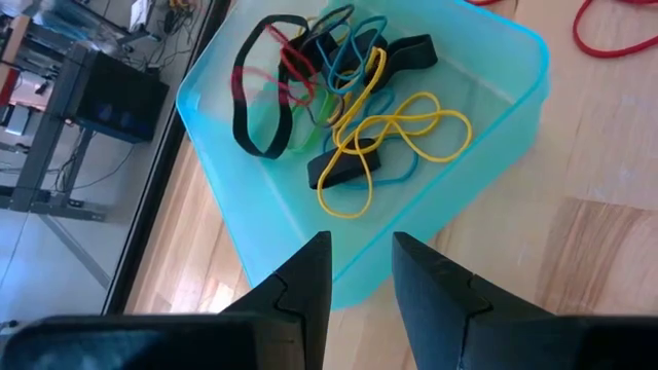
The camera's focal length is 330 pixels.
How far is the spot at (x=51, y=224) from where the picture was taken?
323.4 cm.
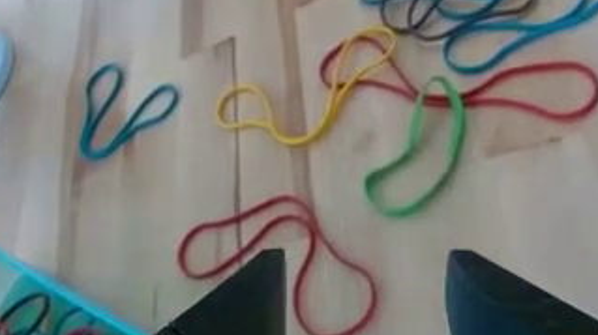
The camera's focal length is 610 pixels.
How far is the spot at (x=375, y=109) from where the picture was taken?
31.8 cm.
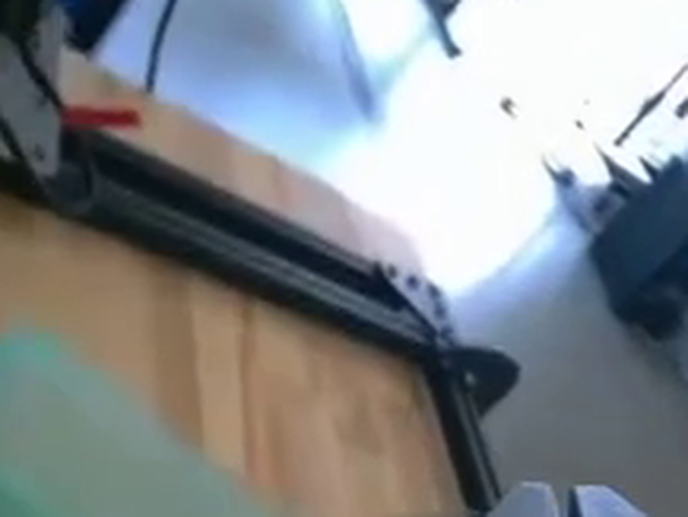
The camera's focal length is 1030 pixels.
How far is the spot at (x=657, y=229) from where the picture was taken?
364.6 cm.
